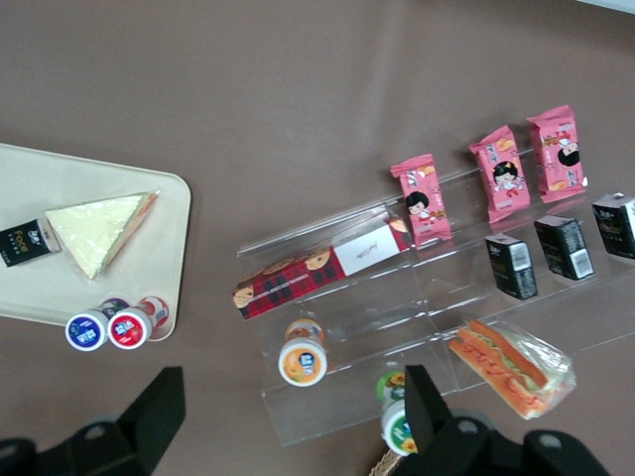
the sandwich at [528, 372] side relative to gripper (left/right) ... right
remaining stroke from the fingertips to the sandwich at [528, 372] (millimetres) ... 201
